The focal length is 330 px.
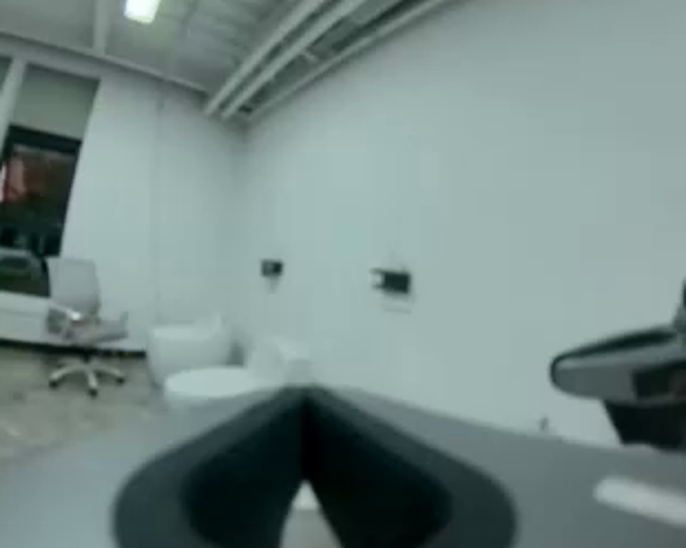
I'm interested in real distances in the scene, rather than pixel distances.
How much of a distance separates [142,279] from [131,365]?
0.771 m

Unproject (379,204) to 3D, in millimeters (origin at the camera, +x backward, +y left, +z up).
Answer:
(-1677, -190, 352)

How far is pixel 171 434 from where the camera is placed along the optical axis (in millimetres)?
68

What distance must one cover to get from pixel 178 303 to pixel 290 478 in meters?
3.194

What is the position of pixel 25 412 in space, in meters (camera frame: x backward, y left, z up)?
(-1.352, 1.730, -0.858)

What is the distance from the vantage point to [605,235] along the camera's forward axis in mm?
925

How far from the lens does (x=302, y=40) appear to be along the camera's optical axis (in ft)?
5.855

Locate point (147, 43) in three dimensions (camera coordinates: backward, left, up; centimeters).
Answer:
(-222.7, 172.7, 205.0)

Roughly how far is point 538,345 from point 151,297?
2.915 m

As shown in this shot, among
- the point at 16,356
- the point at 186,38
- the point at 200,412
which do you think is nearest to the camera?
the point at 200,412

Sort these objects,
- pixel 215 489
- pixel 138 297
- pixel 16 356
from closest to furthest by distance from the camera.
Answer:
pixel 215 489 < pixel 16 356 < pixel 138 297

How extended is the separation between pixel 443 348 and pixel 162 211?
2638mm

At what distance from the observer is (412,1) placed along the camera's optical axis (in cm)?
146.4

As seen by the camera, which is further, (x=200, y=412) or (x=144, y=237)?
(x=144, y=237)

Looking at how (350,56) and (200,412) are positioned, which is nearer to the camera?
(200,412)

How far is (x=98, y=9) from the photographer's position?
58.98 inches

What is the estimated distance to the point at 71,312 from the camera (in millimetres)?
1754

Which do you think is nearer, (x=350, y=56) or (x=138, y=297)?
(x=350, y=56)

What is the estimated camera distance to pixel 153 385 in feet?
7.404

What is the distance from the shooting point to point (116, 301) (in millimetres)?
2545

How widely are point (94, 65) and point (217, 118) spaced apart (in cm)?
133.3

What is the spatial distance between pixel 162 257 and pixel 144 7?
2.077 m

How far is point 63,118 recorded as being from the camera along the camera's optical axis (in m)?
2.169
